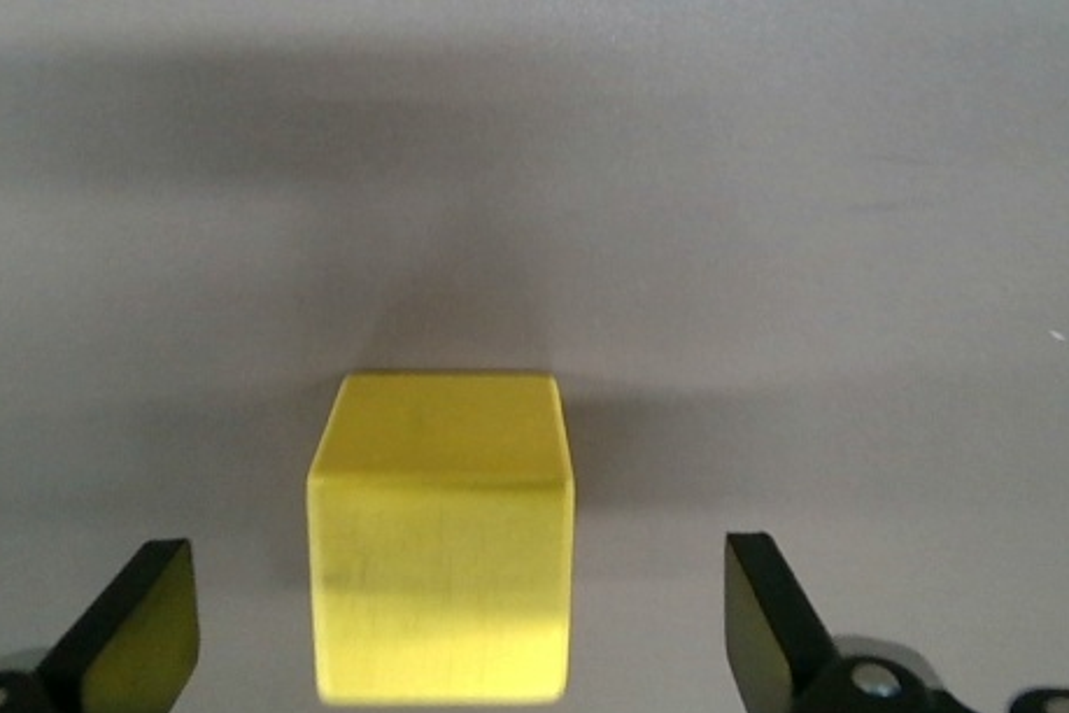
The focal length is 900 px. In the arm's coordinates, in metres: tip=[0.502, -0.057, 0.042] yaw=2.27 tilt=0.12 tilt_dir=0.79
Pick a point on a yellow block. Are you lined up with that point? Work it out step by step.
Yellow block: at (439, 478)
Where the gripper would land: (461, 553)
Error right in the picture ≈ -0.003 m
Error up in the picture ≈ 0.013 m
Picture right, in the arm's axes = (cos(yaw), sin(yaw)) = (cos(2.27), sin(2.27)) = (-0.644, 0.765)
Picture up, in the arm's axes = (-sin(yaw), cos(yaw)) = (-0.765, -0.644)
Move = error right × picture right + error up × picture up = -0.003 × (-0.644, 0.765) + 0.013 × (-0.765, -0.644) = (-0.008, -0.011) m
New position = tip + move = (0.502, -0.057) + (-0.008, -0.011) = (0.494, -0.068) m
Length of the move = √((-0.008)² + (-0.011)²) = 0.014 m
Lined up (within 0.02 m)? 0.014 < 0.02, so yes
